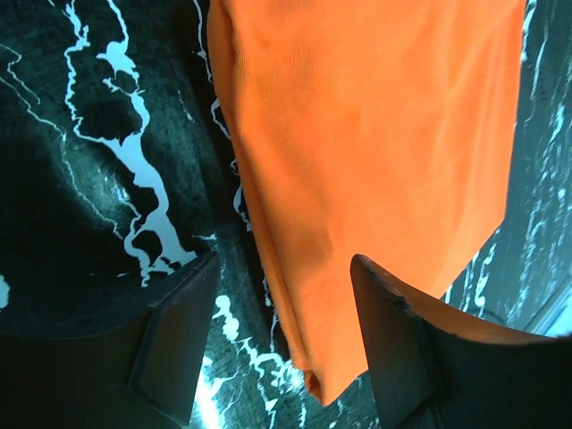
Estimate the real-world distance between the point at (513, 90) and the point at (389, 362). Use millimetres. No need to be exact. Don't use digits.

Two hundred twenty millimetres

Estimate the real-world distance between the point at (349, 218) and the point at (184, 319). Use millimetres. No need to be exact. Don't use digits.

Eighty-three millimetres

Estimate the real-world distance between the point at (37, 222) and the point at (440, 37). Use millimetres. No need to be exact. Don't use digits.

One hundred eighty millimetres

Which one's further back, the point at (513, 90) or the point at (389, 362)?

The point at (513, 90)

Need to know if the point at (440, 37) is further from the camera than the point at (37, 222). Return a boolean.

True

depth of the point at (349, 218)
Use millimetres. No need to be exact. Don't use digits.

One hundred fifty-four millimetres

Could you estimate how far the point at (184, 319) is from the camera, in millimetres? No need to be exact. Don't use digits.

One hundred four millimetres

